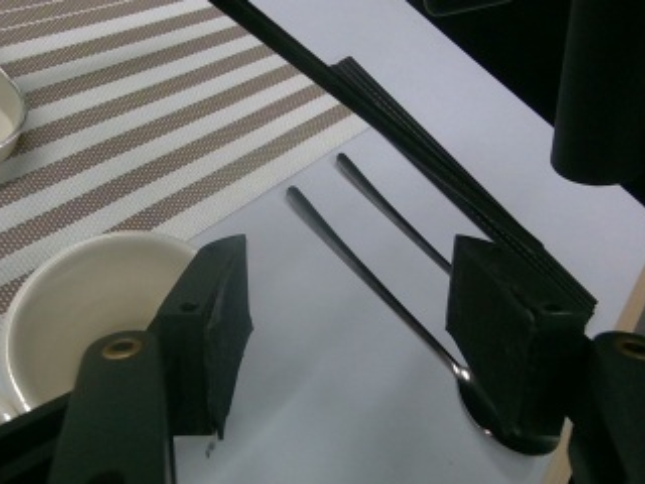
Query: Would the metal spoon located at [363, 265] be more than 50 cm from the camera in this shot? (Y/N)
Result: N
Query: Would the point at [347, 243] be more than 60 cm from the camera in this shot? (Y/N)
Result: N
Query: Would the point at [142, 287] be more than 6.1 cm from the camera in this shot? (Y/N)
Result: Y
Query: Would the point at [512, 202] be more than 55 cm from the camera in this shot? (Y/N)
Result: N
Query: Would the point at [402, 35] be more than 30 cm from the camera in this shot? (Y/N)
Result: Y
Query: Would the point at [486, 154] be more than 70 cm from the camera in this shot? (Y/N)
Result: N
